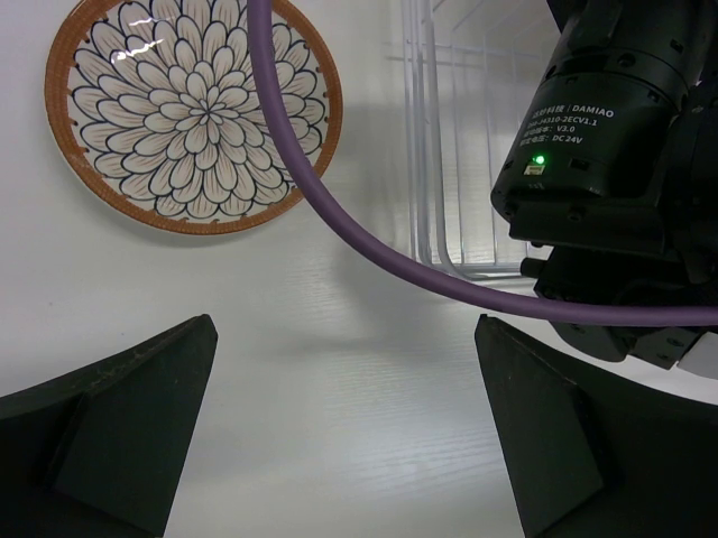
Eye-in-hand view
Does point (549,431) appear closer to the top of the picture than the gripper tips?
No.
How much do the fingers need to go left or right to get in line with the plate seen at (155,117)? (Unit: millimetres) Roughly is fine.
149 mm to the left, approximately.
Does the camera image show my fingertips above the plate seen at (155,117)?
No.
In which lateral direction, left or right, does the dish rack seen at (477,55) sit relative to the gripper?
Right, that's it.
